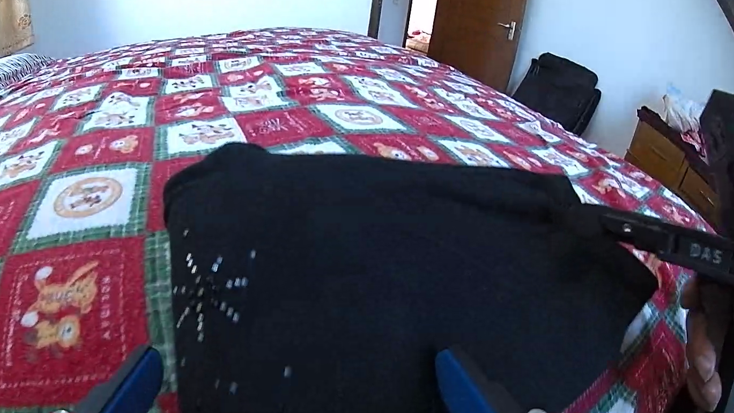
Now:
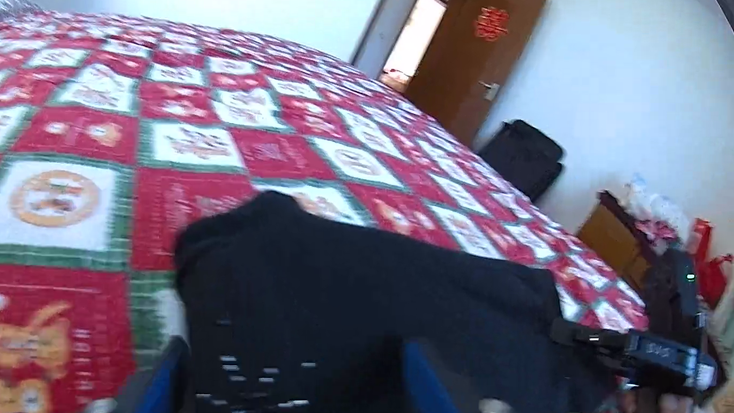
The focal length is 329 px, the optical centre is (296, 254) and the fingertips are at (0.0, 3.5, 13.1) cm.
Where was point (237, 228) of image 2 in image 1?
[203, 174]
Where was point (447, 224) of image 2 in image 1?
[455, 153]
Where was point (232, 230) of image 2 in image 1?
[199, 176]
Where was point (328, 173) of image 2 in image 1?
[327, 131]
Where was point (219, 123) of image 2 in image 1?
[226, 113]
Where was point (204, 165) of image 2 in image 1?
[211, 148]
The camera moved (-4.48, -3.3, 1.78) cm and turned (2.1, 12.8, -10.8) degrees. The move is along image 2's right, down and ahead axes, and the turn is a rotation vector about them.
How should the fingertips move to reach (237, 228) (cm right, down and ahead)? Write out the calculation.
Match in image 1: (203, 174)
Lens distortion: small
With the camera's turn undone = (203, 174) rotated by (-2.1, -12.8, 10.8) degrees = (136, 156)
Disparity in x = 136 - 237 = -101 px
Pixels from centre = 136 - 296 = -160 px
Depth = (focal length * move right - pixels from centre * move ahead) / disparity = (329 * (-4.48) - (-160) * 1.78) / (-101) = (-1473.92 - (-284.8)) / (-101) = -1189.12 / (-101) = 11.8 cm
Right of the camera = (x - centre x) * depth / focal length = (237 - 296) * 11.8 / 329 = -2.1 cm
Down from the camera = (y - centre y) * depth / focal length = (228 - 254) * 11.8 / 329 = -0.9 cm
From the fingertips = (right, down, depth) - fingertips = (-2.1, -0.9, 11.8) - (0.0, 3.5, 13.1) = (-2.1, -4.4, -1.3) cm
Is that point where the fingertips would close? no
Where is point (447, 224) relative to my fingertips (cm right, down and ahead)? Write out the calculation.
Match in image 1: (455, 153)
Lens distortion: too large to triangulate
Depth by eye: about 30.6 cm
Right of the camera: about 15.3 cm
Down from the camera: about -3.0 cm
From the fingertips = (right, down, depth) - fingertips = (15.3, -3.0, 30.6) - (0.0, 3.5, 13.1) = (15.3, -6.5, 17.5) cm
Is that point where the fingertips would close? no
